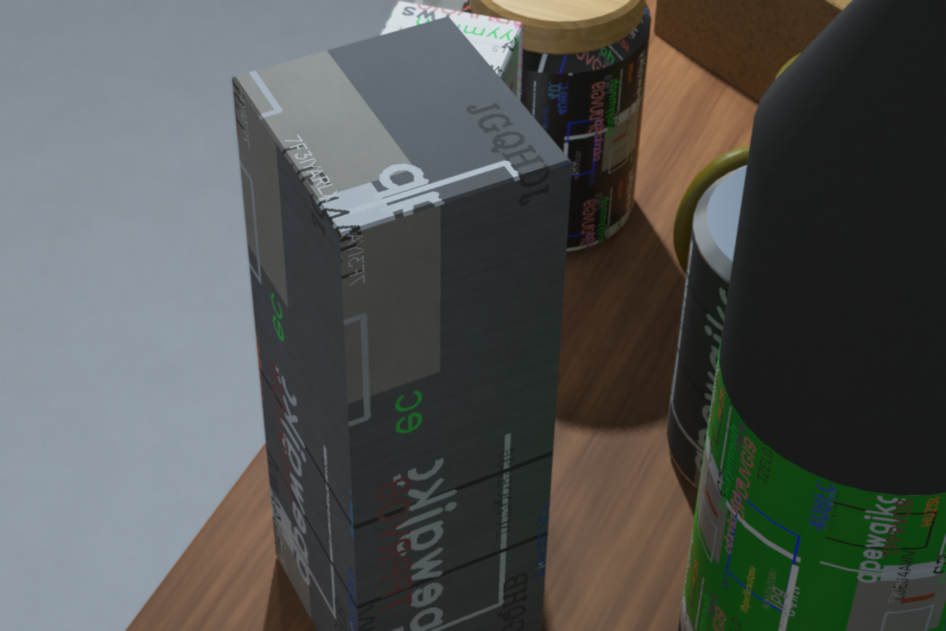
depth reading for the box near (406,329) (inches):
20
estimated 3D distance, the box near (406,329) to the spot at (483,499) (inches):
3
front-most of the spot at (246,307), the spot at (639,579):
spot at (639,579)
